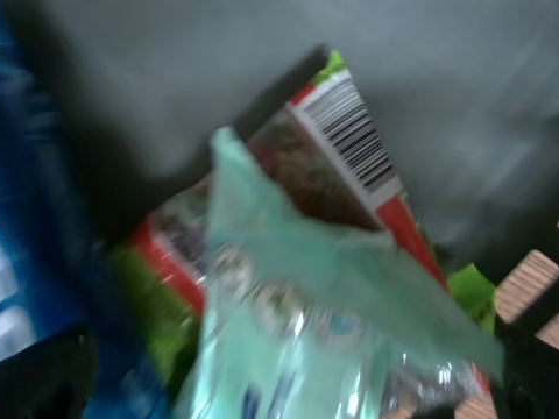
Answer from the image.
Prompt: Is the blue Oreo pack inside 20 centimetres of the manipulator's finger tips? True or false?
Response: true

